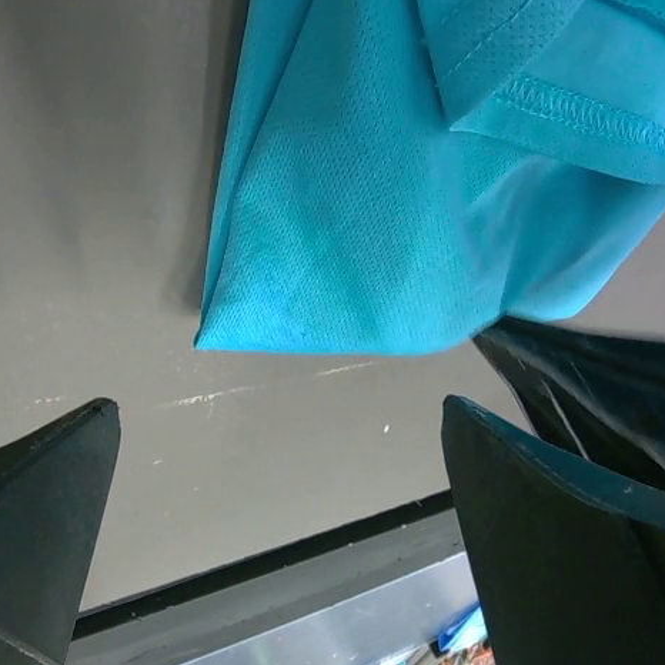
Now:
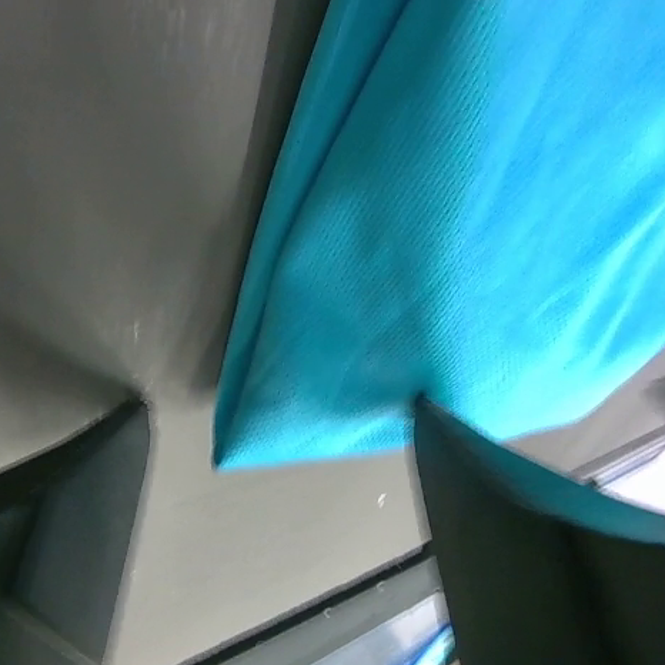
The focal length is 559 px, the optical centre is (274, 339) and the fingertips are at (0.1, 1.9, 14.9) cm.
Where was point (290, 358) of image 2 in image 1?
[247, 264]
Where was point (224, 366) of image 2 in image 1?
[206, 270]
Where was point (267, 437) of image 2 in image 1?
[236, 327]
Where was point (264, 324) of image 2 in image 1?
[230, 240]
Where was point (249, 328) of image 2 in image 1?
[220, 243]
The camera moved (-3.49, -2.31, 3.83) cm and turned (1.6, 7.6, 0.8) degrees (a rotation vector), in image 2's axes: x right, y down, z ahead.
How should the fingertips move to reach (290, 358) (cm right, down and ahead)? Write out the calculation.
In image 1: (247, 264)
Lens distortion: small
Without the rotation = (247, 264) rotated by (-1.6, -7.6, -0.8) degrees = (171, 280)
Disparity in x = 171 - 290 = -119 px
Pixels from centre = 171 - 274 = -103 px
Depth = (focal length * move right - pixels from centre * move ahead) / disparity = (559 * (-3.49) - (-103) * 3.83) / (-119) = (-1950.91 - (-394.49)) / (-119) = -1556.42 / (-119) = 13.1 cm
Right of the camera = (x - centre x) * depth / focal length = (290 - 274) * 13.1 / 559 = 0.4 cm
Down from the camera = (y - centre y) * depth / focal length = (358 - 339) * 13.1 / 559 = 0.4 cm
Offset = (right, down, depth) - fingertips = (0.4, 0.4, 13.1) - (0.1, 1.9, 14.9) = (0.3, -1.5, -1.8) cm
Between the fingers? no
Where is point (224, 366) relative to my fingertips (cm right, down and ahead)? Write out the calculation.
In image 1: (206, 270)
Lens distortion: small
Without the rotation = (206, 270) rotated by (-1.6, -7.6, -0.8) degrees = (129, 286)
Disparity in x = 129 - 224 = -95 px
Pixels from centre = 129 - 274 = -145 px
Depth = (focal length * move right - pixels from centre * move ahead) / disparity = (559 * (-3.49) - (-145) * 3.83) / (-95) = (-1950.91 - (-555.35)) / (-95) = -1395.56 / (-95) = 14.7 cm
Right of the camera = (x - centre x) * depth / focal length = (224 - 274) * 14.7 / 559 = -1.3 cm
Down from the camera = (y - centre y) * depth / focal length = (366 - 339) * 14.7 / 559 = 0.7 cm
Offset = (right, down, depth) - fingertips = (-1.3, 0.7, 14.7) - (0.1, 1.9, 14.9) = (-1.4, -1.2, -0.2) cm
Between the fingers? maybe
